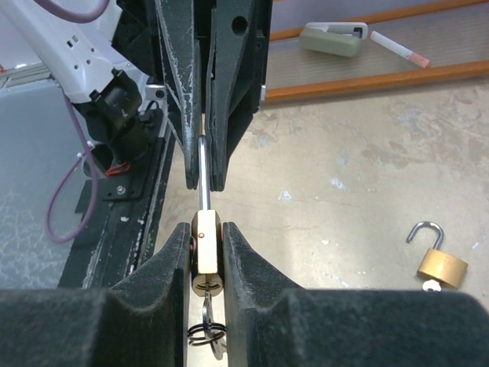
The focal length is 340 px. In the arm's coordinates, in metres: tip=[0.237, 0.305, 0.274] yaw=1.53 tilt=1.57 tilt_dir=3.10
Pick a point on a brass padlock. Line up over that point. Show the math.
Brass padlock: pixel (443, 268)
Going straight down, the gripper lands at: (207, 228)
Error right in the picture ~ 0.174 m
Error up in the picture ~ 0.071 m (as if seen from straight overhead; perspective puts the point's pixel below the landing spot)
Picture right, in the arm's axes = (cos(yaw), sin(yaw)) = (cos(1.53), sin(1.53)) = (0.041, 0.999)
Picture up, in the arm's axes = (-sin(yaw), cos(yaw)) = (-0.999, 0.041)
Move = error right * picture right + error up * picture up = 0.174 * (0.041, 0.999) + 0.071 * (-0.999, 0.041) = (-0.064, 0.177) m
New position = tip + move = (0.237, 0.305) + (-0.064, 0.177) = (0.173, 0.482) m
Length of the move = sqrt((-0.064)**2 + 0.177**2) = 0.188 m
Already lined up (within 0.02 m)? 0.188 >= 0.02, so no
